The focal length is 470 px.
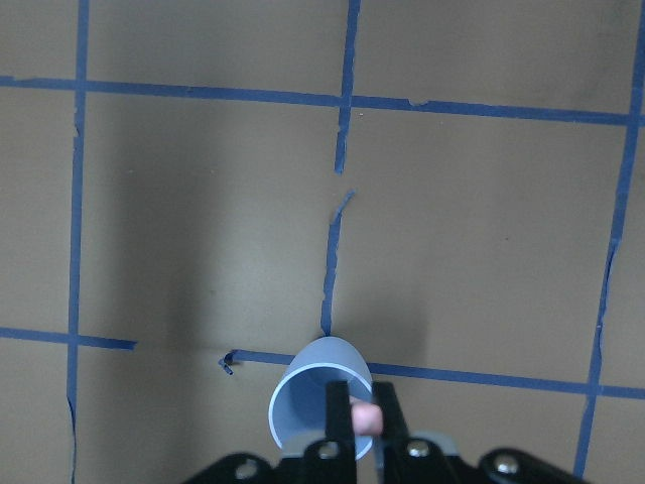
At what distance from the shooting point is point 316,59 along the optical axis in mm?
406

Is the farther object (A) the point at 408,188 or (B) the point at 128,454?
(B) the point at 128,454

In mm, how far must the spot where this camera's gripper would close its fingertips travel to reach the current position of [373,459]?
320

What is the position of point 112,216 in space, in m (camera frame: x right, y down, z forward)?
(-0.201, -0.021, 0.433)

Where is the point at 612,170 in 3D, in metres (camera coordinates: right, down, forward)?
(0.244, -0.059, 0.399)

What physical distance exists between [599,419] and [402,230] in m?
0.250

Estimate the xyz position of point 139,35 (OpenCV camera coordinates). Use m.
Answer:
(-0.168, -0.181, 0.414)

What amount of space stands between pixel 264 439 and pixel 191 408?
0.248 feet

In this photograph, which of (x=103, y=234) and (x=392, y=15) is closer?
(x=392, y=15)

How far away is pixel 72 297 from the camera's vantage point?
444mm

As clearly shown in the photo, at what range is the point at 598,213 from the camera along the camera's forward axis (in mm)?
404

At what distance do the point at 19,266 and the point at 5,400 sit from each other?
0.452 feet

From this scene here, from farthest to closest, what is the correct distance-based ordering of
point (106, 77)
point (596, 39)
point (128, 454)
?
point (128, 454) > point (106, 77) > point (596, 39)

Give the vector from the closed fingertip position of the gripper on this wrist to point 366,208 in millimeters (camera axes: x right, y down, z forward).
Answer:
(23, -88, 257)

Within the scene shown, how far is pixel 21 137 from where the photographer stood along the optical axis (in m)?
0.431

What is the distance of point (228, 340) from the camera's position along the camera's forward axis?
43.8 cm

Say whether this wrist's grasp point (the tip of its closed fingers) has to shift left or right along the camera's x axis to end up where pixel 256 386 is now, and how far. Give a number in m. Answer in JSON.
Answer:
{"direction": "left", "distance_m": 0.079}

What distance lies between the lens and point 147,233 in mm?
432

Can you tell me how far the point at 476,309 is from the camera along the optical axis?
41.9 cm

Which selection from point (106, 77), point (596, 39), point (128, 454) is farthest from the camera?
point (128, 454)

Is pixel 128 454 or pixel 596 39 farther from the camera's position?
pixel 128 454

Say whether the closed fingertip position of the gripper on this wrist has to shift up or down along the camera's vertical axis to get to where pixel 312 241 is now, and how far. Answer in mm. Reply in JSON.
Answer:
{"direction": "up", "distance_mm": 58}

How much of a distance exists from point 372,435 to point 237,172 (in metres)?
0.317

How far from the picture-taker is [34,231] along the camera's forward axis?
43.9 centimetres

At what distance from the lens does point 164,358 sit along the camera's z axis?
444 millimetres

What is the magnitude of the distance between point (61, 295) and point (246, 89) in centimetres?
26.3

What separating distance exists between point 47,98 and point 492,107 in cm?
39.9
